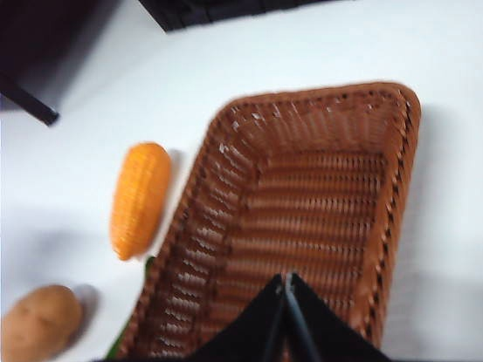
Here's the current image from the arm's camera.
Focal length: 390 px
Operator: Suppose the potato and the corn trade spots. Would the potato then be the one farther left in the image?
Robot: no
Operator: After turning the image a quarter turn counterclockwise, would the potato sit below or above the corn?
Robot: below
